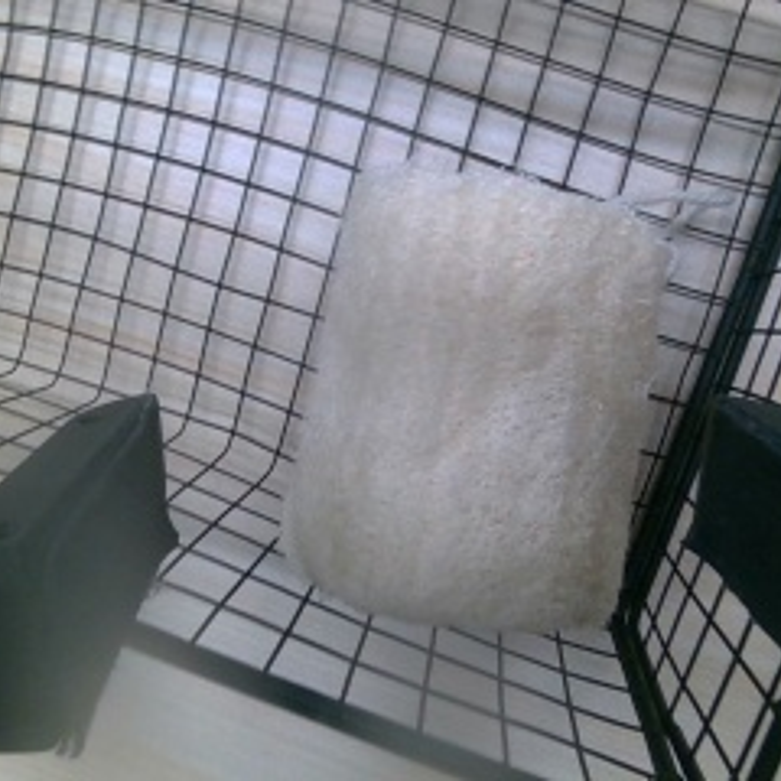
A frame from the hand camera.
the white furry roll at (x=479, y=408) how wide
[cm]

About 5.7 centimeters.

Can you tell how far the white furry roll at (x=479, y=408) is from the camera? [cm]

About 11.4 centimeters.

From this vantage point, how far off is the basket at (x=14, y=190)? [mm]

About 196 millimeters.

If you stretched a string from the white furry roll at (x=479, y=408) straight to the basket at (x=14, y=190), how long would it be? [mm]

About 154 millimeters.

